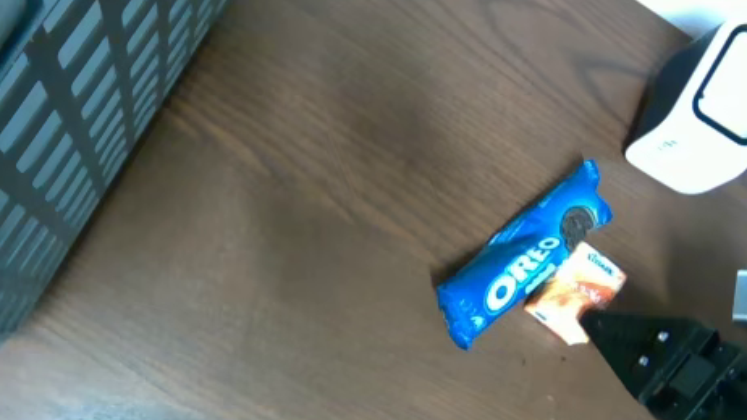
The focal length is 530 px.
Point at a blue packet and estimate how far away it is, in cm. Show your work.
Position in the image: (526, 251)
Edges: (503, 227), (547, 277)
Size in pixels = sqrt((547 - 503)**2 + (277 - 227)**2) = 67 px
Actual size ~ 5.5 cm
Depth = focal length * actual size / size in pixels = 530 * 5.5 / 67 = 43.5 cm
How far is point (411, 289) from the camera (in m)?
0.423
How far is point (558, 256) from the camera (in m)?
0.415
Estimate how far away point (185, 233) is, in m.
0.387
